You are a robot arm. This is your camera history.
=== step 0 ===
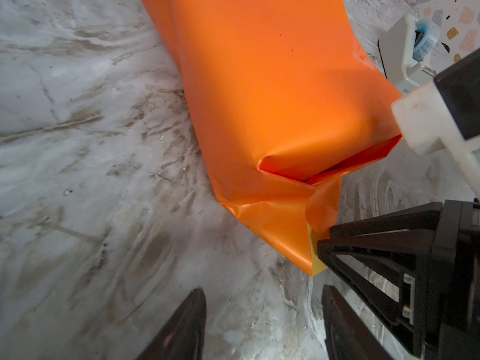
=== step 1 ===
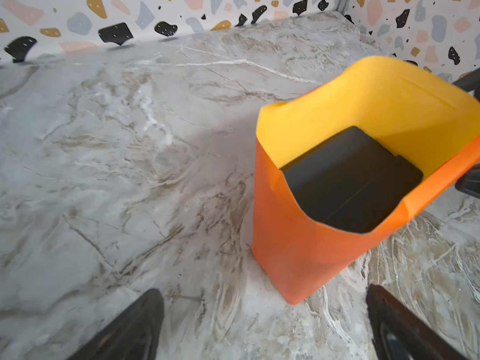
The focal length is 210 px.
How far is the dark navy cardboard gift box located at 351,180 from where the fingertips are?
4.6 inches
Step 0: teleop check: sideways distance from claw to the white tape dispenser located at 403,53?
right: 7.8 inches
